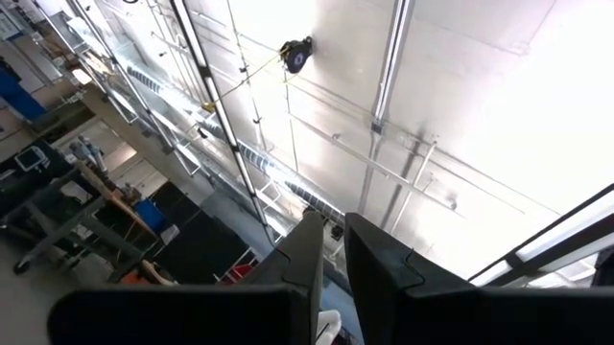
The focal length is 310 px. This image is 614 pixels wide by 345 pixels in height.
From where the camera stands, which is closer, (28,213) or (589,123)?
(589,123)

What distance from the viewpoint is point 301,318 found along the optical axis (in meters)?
0.04

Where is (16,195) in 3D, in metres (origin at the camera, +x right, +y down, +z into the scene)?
(-3.158, 0.220, 3.322)

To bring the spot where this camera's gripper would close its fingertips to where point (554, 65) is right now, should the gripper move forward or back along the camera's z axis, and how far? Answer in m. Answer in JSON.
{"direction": "forward", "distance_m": 1.324}

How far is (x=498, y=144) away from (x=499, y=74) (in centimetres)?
47.8

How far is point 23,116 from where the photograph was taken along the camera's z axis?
4461 millimetres

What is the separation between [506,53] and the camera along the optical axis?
1.53 m

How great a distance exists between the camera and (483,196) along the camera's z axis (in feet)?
7.58

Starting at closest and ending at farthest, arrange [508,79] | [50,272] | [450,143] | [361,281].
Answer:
1. [361,281]
2. [508,79]
3. [450,143]
4. [50,272]

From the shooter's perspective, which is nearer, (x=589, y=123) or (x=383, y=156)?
(x=589, y=123)

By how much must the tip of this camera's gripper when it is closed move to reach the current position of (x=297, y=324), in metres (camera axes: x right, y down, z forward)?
(-0.012, 0.000, -0.070)

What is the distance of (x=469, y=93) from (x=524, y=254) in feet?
3.44

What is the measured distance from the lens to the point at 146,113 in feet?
16.80

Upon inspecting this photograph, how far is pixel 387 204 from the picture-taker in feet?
10.69

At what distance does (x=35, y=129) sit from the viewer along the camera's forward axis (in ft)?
15.18

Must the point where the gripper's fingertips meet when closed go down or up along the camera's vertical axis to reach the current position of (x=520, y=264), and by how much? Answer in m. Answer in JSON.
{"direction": "down", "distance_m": 0.542}

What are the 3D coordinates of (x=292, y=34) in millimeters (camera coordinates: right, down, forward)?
(-134, -1126, 2475)

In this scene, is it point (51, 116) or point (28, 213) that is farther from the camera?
point (51, 116)

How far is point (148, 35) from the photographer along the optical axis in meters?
3.96

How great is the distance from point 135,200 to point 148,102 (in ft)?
6.33

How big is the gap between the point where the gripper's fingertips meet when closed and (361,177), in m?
3.19

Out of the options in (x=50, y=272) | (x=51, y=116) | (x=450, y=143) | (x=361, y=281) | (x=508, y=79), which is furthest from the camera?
(x=51, y=116)

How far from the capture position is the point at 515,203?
84.52 inches

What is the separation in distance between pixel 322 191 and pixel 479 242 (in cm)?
194.9

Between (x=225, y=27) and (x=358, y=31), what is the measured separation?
1.48 meters

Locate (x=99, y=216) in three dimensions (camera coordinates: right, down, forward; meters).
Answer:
(-2.504, 0.484, 3.677)

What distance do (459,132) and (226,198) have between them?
4107mm
